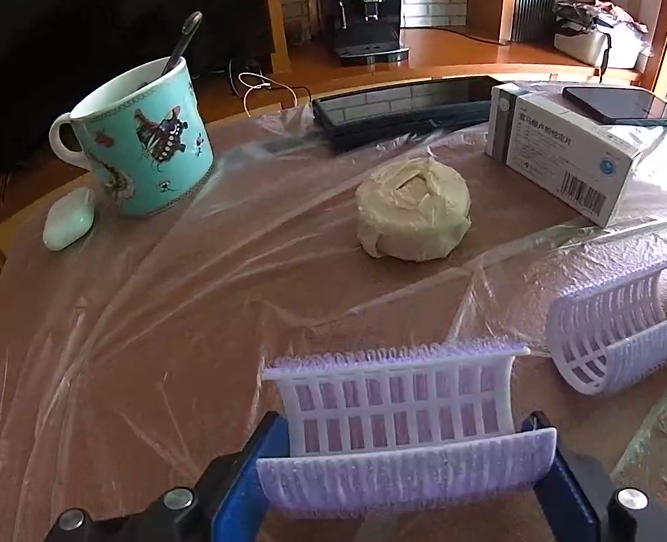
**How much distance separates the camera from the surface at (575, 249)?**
approx. 17.4 centimeters

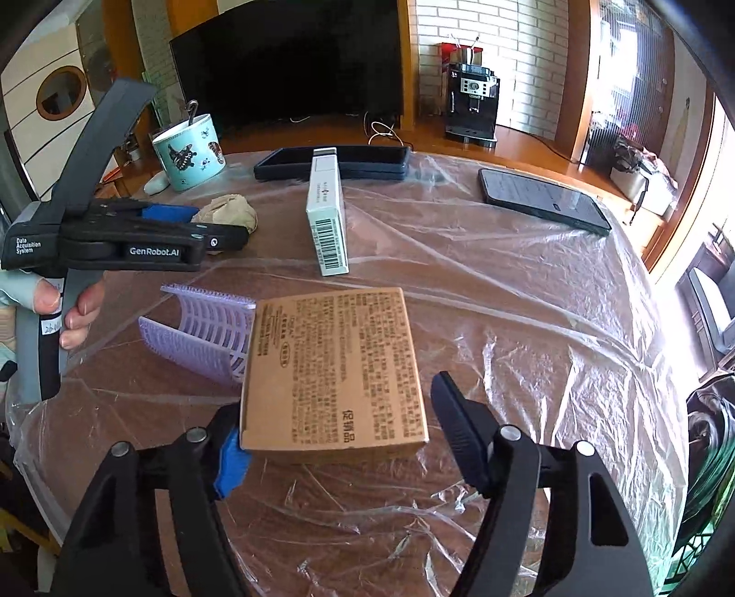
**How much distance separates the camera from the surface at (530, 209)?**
approx. 20.0 centimeters

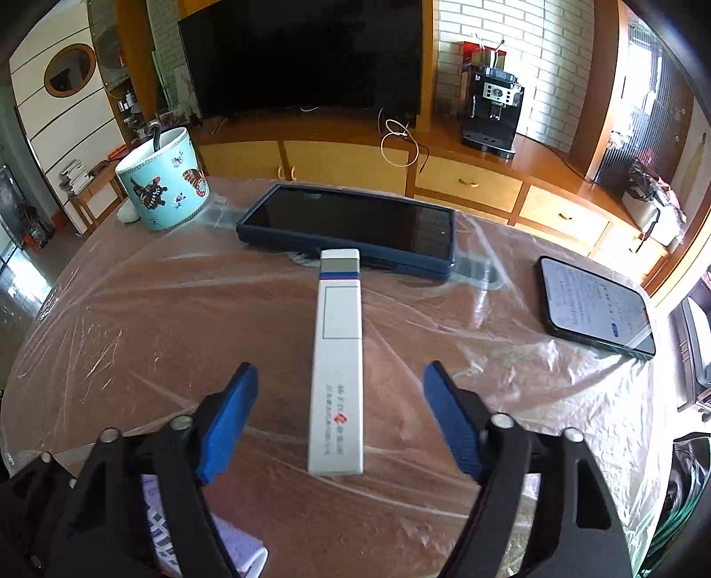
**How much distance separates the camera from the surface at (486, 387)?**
approx. 12.7 centimeters

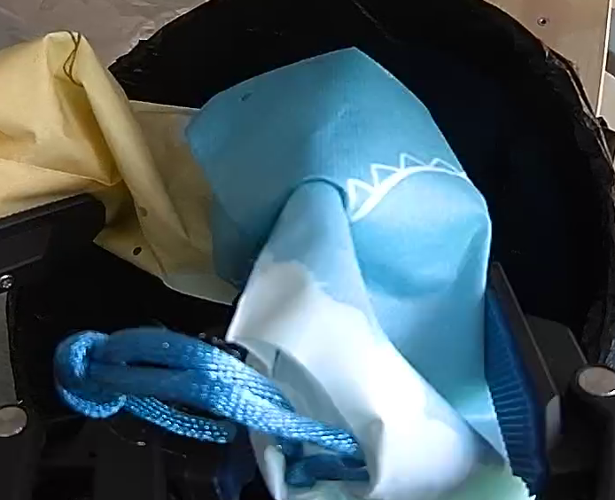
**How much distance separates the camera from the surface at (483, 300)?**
approx. 10.5 centimeters

